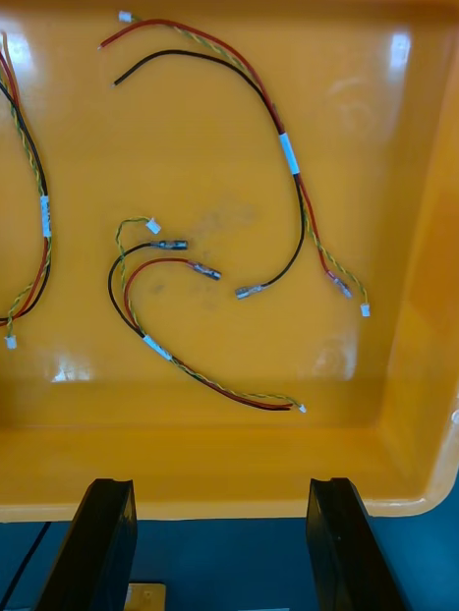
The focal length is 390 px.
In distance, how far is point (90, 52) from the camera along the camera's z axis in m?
0.195

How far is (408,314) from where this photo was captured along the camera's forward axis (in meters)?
0.255

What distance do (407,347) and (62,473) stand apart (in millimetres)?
241

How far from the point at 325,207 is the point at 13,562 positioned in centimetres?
40.0

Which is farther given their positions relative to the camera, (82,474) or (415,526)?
(415,526)

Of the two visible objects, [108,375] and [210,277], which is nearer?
[210,277]

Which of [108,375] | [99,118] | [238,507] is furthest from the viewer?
[108,375]

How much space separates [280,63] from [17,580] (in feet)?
1.532

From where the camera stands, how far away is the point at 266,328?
0.861 ft

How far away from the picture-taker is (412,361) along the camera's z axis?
0.252 metres

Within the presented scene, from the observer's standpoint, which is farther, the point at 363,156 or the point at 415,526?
the point at 415,526

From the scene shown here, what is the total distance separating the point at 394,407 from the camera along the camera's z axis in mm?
274

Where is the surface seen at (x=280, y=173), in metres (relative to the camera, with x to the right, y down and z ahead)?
(0.029, -0.076, 0.223)

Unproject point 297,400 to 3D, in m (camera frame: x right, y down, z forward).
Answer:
(0.050, 0.070, 0.287)

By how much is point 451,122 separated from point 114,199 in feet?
0.629

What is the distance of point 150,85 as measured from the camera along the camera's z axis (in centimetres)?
20.2

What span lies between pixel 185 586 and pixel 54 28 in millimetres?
450

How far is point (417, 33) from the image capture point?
0.200m

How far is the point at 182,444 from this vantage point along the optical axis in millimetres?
279

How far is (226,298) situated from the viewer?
0.827 ft

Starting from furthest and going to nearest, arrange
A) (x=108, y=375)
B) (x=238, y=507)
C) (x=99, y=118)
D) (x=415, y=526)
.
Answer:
1. (x=415, y=526)
2. (x=108, y=375)
3. (x=238, y=507)
4. (x=99, y=118)

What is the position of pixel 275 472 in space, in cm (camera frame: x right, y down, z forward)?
(3.1, 11.1, 25.9)

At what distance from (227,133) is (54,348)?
0.582 ft
